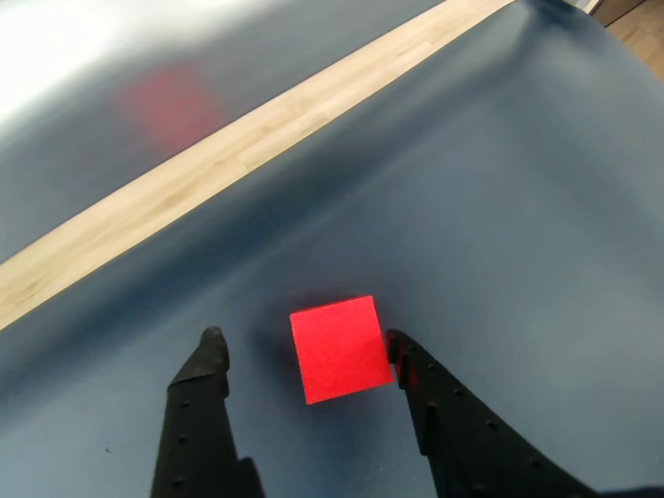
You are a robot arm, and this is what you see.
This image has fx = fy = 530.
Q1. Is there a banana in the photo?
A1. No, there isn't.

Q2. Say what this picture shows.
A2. A black gripper is positioned around a red block on a dark blue-grey surface, with a pale wooden strip behind it.

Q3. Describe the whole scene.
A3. Two black gripper fingers reach in from the bottom, on either side of a red block resting on a smooth dark blue-grey surface. A light wooden strip runs diagonally across the upper left. Beyond it is a grey area with a blurry red patch and a bright white glare in the corner.

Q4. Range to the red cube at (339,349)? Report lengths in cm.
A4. From the lens, the red cube at (339,349) is about 15.3cm away.

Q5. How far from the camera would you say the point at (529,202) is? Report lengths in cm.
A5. Relative to the camera, the point at (529,202) sits at a depth of 20.2cm.

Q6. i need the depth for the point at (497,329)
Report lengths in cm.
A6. The camera's distance to the point at (497,329) comes out to 18.4cm.

